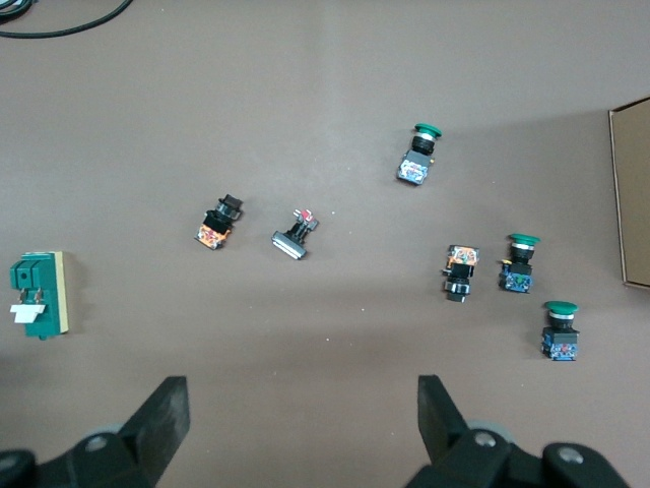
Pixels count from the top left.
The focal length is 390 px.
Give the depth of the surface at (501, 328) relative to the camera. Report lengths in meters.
approx. 0.56 m
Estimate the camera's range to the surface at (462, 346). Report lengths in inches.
approx. 22 in
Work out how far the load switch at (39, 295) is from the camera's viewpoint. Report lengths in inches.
approx. 21 in
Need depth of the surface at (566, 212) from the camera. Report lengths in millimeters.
approx. 552 mm
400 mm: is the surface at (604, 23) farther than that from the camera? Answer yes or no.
yes
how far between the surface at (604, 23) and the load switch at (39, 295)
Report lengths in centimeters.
approx. 87 cm
